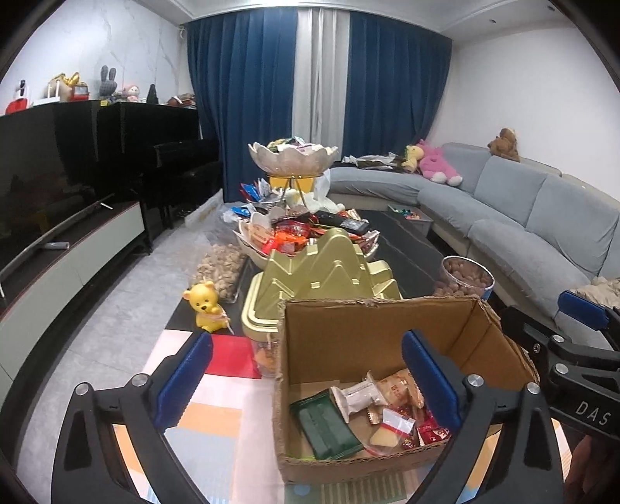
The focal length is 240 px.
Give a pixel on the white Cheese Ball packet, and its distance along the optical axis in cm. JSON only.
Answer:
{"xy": [357, 395], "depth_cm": 24.2}

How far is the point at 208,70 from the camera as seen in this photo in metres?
1.744

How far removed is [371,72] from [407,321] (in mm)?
2732

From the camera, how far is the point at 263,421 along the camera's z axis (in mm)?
245

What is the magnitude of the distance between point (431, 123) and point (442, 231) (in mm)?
1683

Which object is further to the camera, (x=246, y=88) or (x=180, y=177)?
(x=246, y=88)

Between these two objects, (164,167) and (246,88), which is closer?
(164,167)

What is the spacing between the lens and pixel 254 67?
1.779 meters

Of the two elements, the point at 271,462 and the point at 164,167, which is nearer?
the point at 271,462

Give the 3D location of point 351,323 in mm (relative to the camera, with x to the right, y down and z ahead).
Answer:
(44, 60, 231)

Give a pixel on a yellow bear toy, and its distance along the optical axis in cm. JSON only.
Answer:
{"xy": [205, 306], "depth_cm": 34.9}

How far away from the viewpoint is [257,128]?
6.961 feet

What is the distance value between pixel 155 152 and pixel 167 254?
2.275 ft

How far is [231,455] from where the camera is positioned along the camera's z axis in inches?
7.82

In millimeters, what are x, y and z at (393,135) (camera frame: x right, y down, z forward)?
(960, -1419, 2245)

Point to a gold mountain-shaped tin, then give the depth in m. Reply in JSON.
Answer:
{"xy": [329, 267], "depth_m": 0.259}

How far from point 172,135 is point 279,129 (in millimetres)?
1078

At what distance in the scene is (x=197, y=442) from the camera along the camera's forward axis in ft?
0.672

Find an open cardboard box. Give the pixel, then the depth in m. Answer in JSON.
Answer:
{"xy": [380, 333], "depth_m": 0.241}

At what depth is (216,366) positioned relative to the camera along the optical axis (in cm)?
31.3

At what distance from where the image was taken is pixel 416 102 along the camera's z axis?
199.4 centimetres
